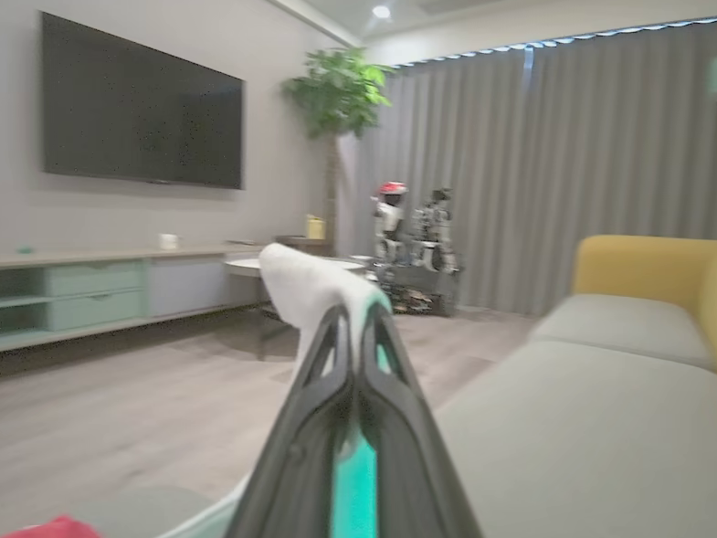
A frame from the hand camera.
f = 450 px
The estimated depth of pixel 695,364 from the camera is 1311 millimeters.
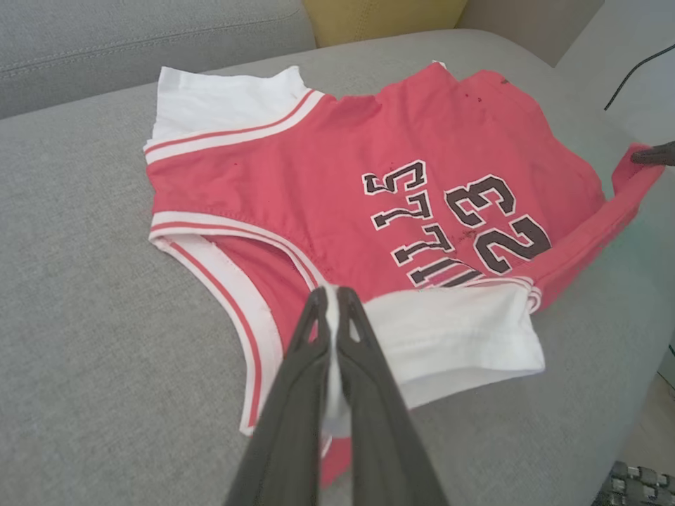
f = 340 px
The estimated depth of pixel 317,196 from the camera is 261 millimeters.
